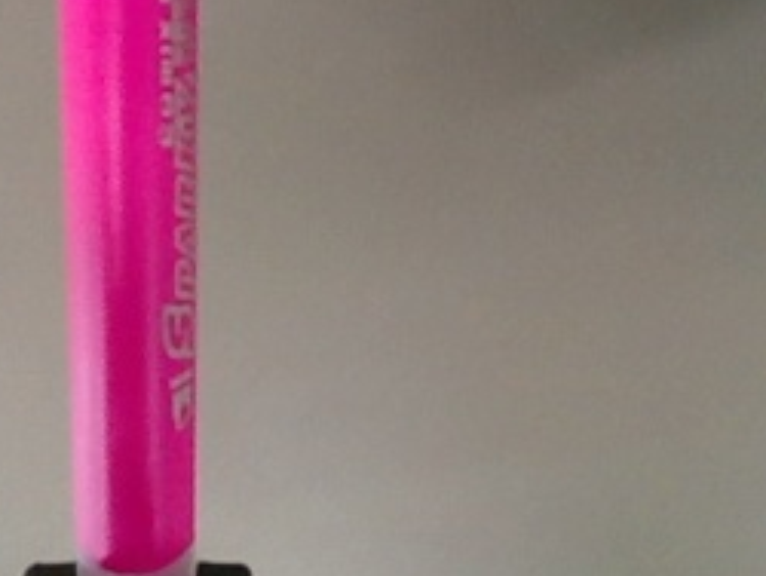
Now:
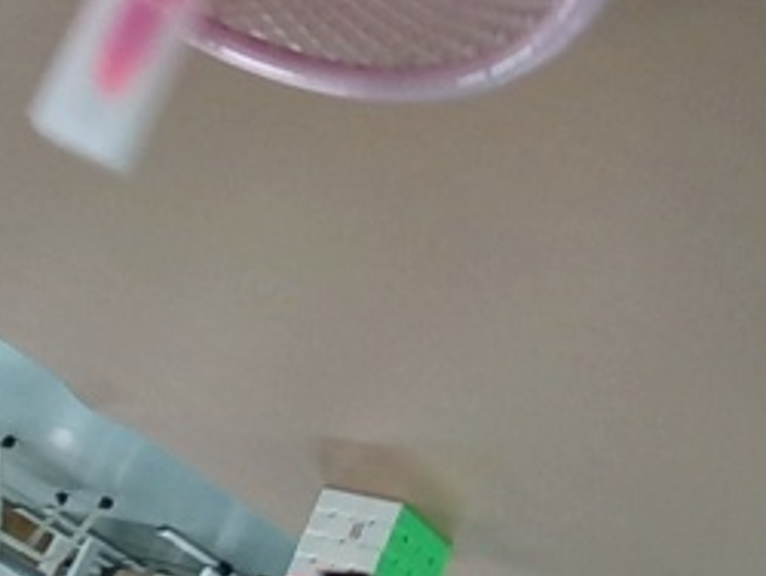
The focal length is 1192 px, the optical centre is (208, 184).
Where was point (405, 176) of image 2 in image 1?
out of view
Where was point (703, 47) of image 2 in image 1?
out of view
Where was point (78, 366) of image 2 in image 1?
out of view
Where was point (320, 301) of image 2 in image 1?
out of view
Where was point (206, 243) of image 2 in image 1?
out of view
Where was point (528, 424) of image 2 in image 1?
out of view
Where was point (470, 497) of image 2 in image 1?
out of view
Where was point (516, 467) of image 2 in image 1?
out of view
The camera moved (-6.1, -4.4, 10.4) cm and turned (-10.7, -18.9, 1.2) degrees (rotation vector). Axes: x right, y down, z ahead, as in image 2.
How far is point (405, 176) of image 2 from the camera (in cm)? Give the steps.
Same point in image 1: out of view, so can't triangulate
Depth ≈ 37.3 cm
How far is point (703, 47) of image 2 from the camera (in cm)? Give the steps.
Same point in image 1: out of view, so can't triangulate
Depth ≈ 27.1 cm
